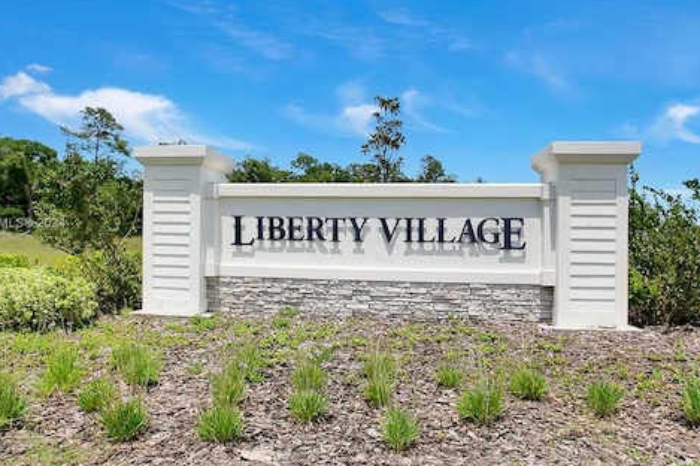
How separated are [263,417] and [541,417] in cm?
216

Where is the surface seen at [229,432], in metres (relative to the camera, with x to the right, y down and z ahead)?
(-0.85, 1.40, 3.95)

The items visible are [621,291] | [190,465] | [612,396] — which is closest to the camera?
[190,465]

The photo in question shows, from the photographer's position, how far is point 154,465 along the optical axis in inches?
146

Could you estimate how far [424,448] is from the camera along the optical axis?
388 cm

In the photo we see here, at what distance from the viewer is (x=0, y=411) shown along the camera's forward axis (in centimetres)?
425

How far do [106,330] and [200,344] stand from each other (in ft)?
5.01

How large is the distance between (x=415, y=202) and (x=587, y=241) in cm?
229

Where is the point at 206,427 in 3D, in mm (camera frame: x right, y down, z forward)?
(-1009, 1372, 3968)

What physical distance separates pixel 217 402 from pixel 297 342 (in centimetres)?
197

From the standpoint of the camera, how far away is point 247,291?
319 inches

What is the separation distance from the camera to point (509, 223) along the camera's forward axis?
24.9ft

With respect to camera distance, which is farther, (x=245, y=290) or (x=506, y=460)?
(x=245, y=290)

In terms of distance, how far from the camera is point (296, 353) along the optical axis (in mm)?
5726

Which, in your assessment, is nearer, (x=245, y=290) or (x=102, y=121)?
(x=245, y=290)

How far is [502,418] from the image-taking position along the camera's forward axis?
431 centimetres

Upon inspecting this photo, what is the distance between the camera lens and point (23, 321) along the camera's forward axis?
7274mm

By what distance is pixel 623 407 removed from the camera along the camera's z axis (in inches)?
182

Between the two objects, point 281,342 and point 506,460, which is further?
point 281,342

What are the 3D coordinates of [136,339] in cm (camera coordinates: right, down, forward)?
(-249, 124, 655)

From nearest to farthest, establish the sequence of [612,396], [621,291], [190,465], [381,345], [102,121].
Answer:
[190,465] < [612,396] < [381,345] < [621,291] < [102,121]

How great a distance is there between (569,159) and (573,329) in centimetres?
219

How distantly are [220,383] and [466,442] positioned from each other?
1.98 meters
